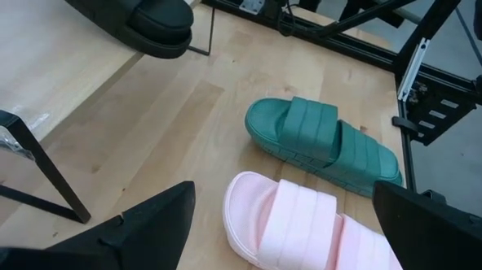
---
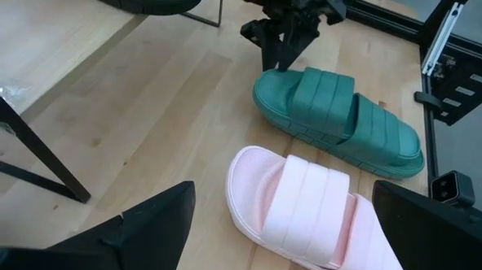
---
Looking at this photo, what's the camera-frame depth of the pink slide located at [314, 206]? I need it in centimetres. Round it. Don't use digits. twenty-six centimetres
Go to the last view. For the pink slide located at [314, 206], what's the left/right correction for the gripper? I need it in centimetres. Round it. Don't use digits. right: four centimetres
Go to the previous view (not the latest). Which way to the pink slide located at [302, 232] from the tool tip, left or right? right
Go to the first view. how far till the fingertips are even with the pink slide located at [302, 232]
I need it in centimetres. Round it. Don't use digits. thirteen centimetres
